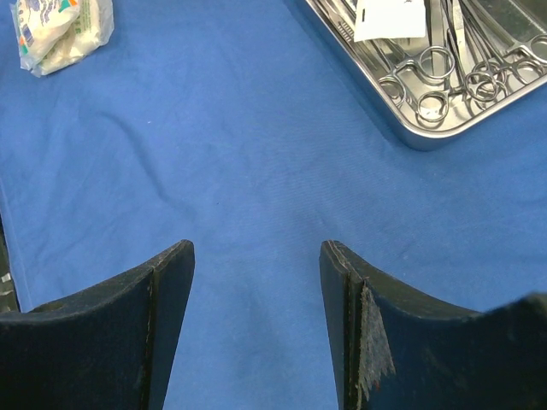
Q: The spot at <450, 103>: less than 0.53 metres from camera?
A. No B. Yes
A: B
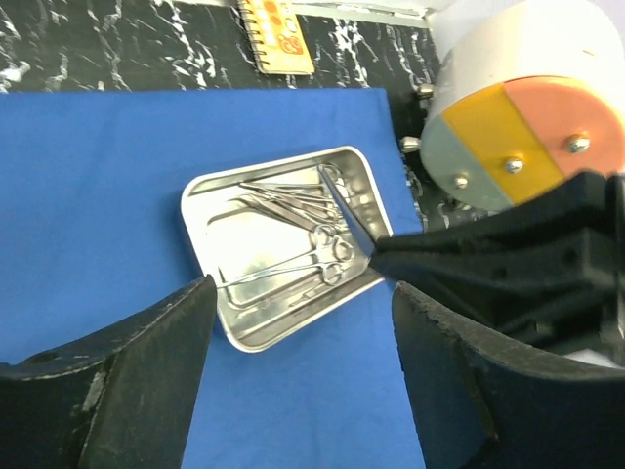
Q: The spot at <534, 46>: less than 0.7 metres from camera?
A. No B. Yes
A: B
